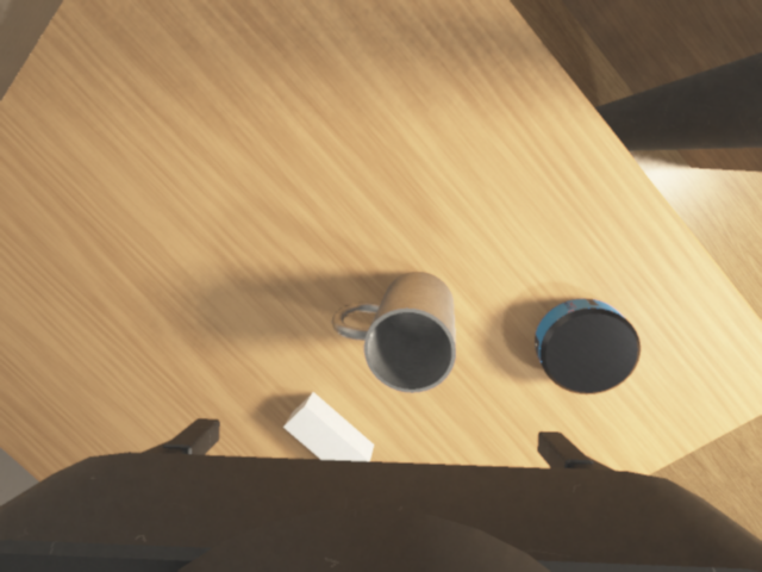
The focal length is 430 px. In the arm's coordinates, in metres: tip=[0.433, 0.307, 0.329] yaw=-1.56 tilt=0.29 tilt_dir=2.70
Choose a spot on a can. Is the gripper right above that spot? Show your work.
Can: pixel (587, 346)
Spot straight below the gripper: (423, 253)
Error right in the picture: about 0.150 m
Error up in the picture: about -0.067 m
Picture right, in the arm's axes = (cos(yaw), sin(yaw)) = (cos(-1.56), sin(-1.56)) = (0.011, -1.000)
Picture up, in the arm's axes = (-sin(yaw), cos(yaw)) = (1.000, 0.011)
Move = error right * picture right + error up * picture up = 0.150 * (0.011, -1.000) + (-0.067) * (1.000, 0.011) = (-0.065, -0.151) m
New position = tip + move = (0.433, 0.307) + (-0.065, -0.151) = (0.368, 0.156) m
Length of the move = sqrt((-0.065)^2 + (-0.151)^2) = 0.164 m
Lined up (within 0.02 m)? 0.164 >= 0.02, so no
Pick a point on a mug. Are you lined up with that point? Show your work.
Mug: pixel (407, 336)
Spot straight below the gripper: (423, 253)
Error right in the picture: about -0.011 m
Error up in the picture: about -0.084 m
Picture right, in the arm's axes = (cos(yaw), sin(yaw)) = (cos(-1.56), sin(-1.56)) = (0.011, -1.000)
Picture up, in the arm's axes = (-sin(yaw), cos(yaw)) = (1.000, 0.011)
Move = error right * picture right + error up * picture up = -0.011 * (0.011, -1.000) + (-0.084) * (1.000, 0.011) = (-0.084, 0.010) m
New position = tip + move = (0.433, 0.307) + (-0.084, 0.010) = (0.349, 0.317) m
Length of the move = sqrt((-0.084)^2 + 0.010^2) = 0.085 m
Lined up (within 0.02 m)? 0.085 >= 0.02, so no
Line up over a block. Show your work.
Block: pixel (328, 431)
Spot straight below the gripper: (423, 253)
Error right in the picture: about -0.088 m
Error up in the picture: about -0.193 m
Picture right, in the arm's axes = (cos(yaw), sin(yaw)) = (cos(-1.56), sin(-1.56)) = (0.011, -1.000)
Picture up, in the arm's axes = (-sin(yaw), cos(yaw)) = (1.000, 0.011)
Move = error right * picture right + error up * picture up = -0.088 * (0.011, -1.000) + (-0.193) * (1.000, 0.011) = (-0.194, 0.086) m
New position = tip + move = (0.433, 0.307) + (-0.194, 0.086) = (0.239, 0.393) m
Length of the move = sqrt((-0.194)^2 + 0.086^2) = 0.212 m
Already lined up (within 0.02 m)? 0.212 >= 0.02, so no
